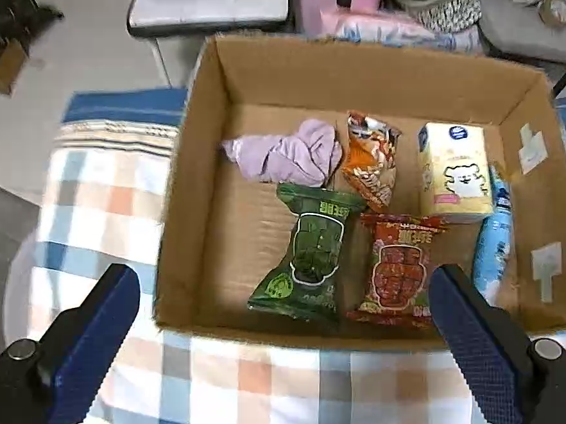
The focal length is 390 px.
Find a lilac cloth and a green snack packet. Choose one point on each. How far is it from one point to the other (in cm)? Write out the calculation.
Lilac cloth: at (305, 158), depth ≈ 35.1 cm
Green snack packet: at (298, 288), depth ≈ 29.9 cm
Difference across the image ≈ 10.3 cm
Depth difference = 35.1 − 29.9 = 5.2 cm
Distance = √(difference across the image² + depth difference²) = √(10.3² + 5.2²) = 11.5 cm
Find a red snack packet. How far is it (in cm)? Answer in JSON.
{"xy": [401, 251], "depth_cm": 33.1}
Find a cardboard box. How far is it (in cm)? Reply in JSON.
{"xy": [226, 224], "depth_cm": 37.0}
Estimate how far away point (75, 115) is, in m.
0.444
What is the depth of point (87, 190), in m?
0.385
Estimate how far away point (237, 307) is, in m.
0.334
